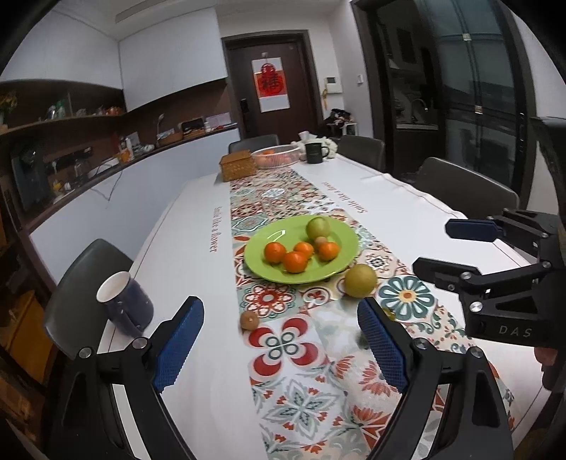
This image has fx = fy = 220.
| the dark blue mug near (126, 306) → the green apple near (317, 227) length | 37.2 centimeters |
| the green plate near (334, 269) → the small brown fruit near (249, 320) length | 15.6 centimeters |
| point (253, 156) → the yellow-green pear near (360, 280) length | 95.3 centimeters |
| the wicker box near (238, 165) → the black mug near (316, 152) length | 37.3 centimeters |
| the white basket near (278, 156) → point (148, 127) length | 177.6 centimeters |
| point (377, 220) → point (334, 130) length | 204.2 centimeters |
